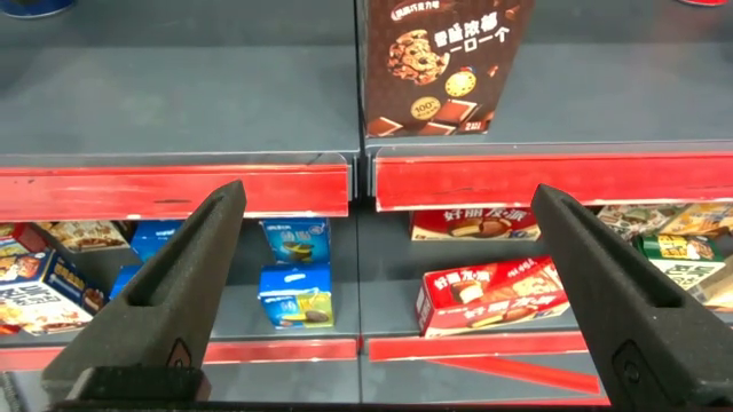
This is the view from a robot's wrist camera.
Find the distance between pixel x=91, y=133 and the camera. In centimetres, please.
27.4cm.
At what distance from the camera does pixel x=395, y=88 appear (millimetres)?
Roughly 231mm.
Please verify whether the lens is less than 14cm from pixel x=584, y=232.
Yes.
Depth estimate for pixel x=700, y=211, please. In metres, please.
About 0.555m from the camera.
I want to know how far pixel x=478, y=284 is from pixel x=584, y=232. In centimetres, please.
43.3cm
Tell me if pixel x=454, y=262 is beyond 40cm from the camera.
Yes.
